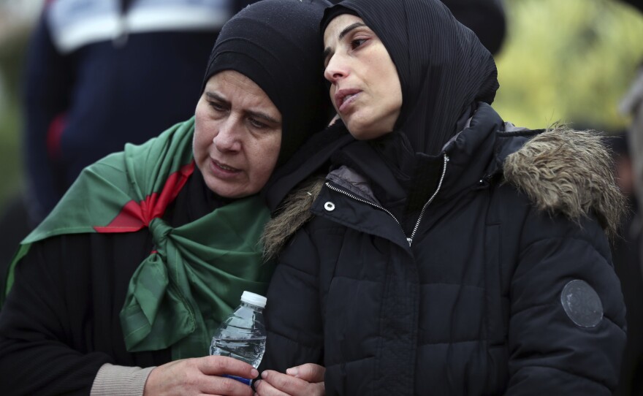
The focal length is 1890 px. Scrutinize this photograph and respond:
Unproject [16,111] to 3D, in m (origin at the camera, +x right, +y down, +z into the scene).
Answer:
(-5.15, -1.46, 31.91)

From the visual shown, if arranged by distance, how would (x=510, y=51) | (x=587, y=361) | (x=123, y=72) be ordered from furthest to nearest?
(x=510, y=51) > (x=123, y=72) > (x=587, y=361)

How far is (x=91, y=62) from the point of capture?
887cm

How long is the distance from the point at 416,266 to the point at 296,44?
120 centimetres

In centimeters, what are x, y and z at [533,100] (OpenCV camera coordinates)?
(233, -108, 2086)

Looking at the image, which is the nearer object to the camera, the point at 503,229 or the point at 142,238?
the point at 503,229

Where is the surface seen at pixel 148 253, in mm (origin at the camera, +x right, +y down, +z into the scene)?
(-569, 182, 6223)

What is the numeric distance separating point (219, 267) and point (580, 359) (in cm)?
165

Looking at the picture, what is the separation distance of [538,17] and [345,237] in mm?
16257

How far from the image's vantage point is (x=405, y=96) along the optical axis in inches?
215

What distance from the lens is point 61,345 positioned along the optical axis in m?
6.00

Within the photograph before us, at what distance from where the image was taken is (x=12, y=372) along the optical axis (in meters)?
5.87

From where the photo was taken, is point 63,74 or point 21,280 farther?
point 63,74

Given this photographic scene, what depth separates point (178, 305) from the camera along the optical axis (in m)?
5.93

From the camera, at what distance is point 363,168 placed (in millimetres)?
5551

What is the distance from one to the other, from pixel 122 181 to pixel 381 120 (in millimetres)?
1253

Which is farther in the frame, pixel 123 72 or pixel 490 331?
pixel 123 72

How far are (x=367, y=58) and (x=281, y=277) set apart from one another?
727mm

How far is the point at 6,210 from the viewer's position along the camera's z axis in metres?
14.4

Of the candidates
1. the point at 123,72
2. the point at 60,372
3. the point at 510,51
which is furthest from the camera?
the point at 510,51

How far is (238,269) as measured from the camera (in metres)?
6.05

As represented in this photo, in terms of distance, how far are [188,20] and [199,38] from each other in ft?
0.31

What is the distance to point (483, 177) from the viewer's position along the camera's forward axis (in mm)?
5363
